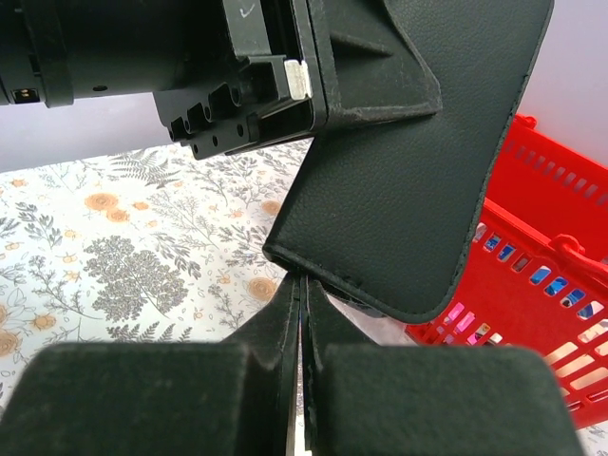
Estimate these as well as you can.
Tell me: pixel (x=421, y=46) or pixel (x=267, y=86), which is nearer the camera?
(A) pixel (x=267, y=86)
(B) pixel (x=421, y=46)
A
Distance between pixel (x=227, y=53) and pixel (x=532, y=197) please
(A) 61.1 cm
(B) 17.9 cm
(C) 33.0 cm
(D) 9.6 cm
A
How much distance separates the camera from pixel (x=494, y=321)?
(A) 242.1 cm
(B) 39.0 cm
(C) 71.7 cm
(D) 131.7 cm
B
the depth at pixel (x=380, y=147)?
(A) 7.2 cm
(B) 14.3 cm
B
